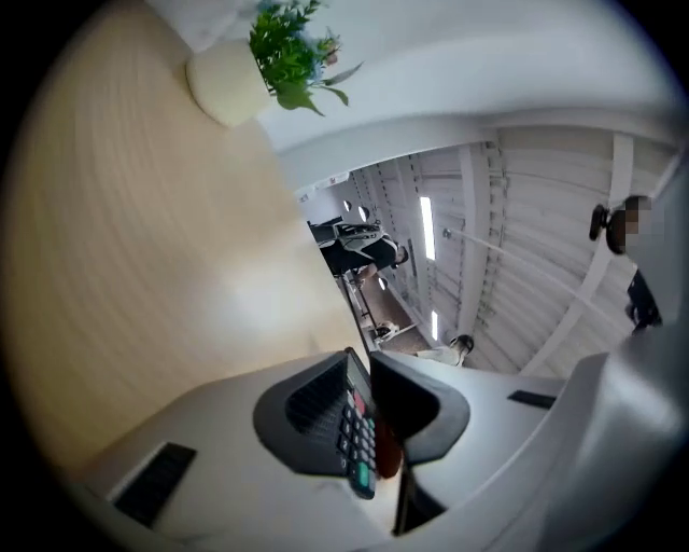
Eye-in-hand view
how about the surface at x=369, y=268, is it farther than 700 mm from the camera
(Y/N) Y
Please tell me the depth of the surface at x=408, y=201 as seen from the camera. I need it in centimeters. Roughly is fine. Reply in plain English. From the lens, the surface at x=408, y=201 is about 337 cm away.
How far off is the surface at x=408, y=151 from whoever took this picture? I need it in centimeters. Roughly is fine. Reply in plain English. In camera coordinates, the surface at x=408, y=151 has a depth of 106 cm.
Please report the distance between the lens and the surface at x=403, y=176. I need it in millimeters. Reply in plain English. From where the picture was taken, the surface at x=403, y=176 is about 3086 mm away.
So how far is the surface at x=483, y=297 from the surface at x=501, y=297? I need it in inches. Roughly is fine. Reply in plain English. As the crow flies, the surface at x=483, y=297 to the surface at x=501, y=297 is 17 in.
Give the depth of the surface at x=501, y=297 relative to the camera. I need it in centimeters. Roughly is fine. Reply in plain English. The depth of the surface at x=501, y=297 is 216 cm.
